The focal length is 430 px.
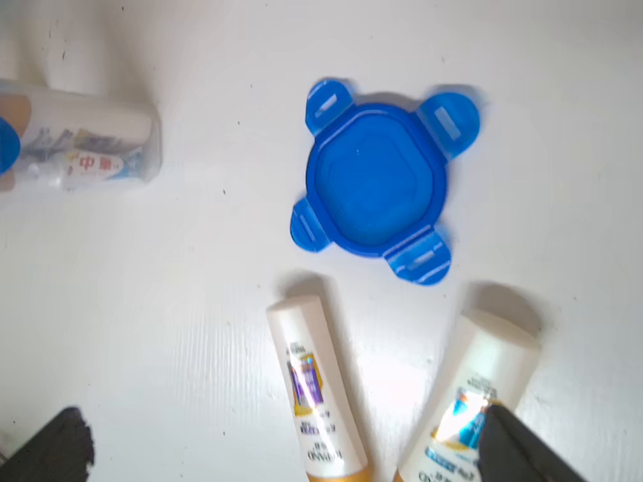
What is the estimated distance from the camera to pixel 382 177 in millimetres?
251

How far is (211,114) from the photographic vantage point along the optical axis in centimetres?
29.7

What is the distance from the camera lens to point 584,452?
247 millimetres

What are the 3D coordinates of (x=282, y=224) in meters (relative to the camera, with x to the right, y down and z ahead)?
(-0.028, -0.011, 0.290)

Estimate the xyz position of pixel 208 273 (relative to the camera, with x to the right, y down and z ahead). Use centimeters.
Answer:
(-8.7, 2.2, 32.1)

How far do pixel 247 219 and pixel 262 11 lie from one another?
13.3 centimetres

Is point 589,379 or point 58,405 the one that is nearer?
point 589,379

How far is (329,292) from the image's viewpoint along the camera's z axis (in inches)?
11.26

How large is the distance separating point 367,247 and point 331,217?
0.092 feet

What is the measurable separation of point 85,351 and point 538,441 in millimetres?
400

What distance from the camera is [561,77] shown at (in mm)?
218

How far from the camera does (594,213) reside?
8.84 inches

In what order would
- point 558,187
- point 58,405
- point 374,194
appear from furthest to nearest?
point 58,405 > point 374,194 > point 558,187

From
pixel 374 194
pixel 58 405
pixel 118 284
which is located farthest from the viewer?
pixel 58 405

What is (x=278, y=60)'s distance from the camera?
27.1 centimetres

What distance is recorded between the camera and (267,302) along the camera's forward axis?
30.5cm

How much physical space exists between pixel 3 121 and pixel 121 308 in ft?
0.643

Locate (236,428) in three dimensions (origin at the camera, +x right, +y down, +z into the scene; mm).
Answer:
(-66, 130, 334)

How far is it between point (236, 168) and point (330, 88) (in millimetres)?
87

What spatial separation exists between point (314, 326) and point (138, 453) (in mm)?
228

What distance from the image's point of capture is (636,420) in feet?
0.771

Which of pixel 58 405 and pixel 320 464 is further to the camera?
pixel 58 405
